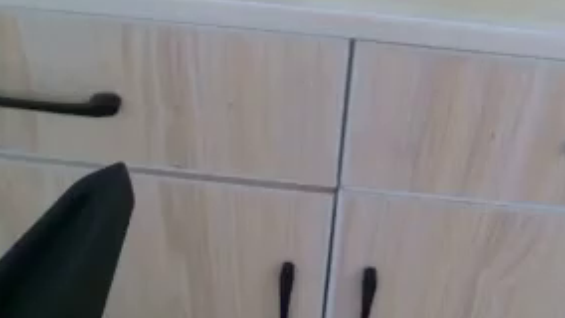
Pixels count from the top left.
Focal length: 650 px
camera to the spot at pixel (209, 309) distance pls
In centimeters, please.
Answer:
65.2cm
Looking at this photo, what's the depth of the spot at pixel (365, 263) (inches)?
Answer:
22.5in
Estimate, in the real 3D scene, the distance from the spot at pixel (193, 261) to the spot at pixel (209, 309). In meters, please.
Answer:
0.081m
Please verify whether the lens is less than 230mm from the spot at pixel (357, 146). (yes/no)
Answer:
No
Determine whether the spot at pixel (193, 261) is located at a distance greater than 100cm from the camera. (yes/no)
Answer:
No
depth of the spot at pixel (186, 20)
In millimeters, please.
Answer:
426mm
